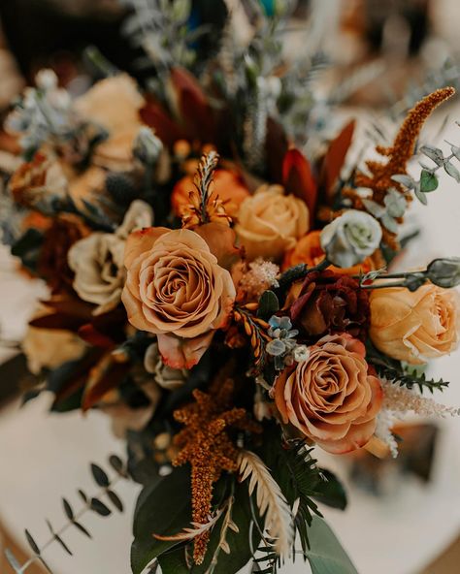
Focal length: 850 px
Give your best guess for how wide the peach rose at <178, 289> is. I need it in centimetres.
6.1
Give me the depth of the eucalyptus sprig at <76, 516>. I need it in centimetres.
56.6
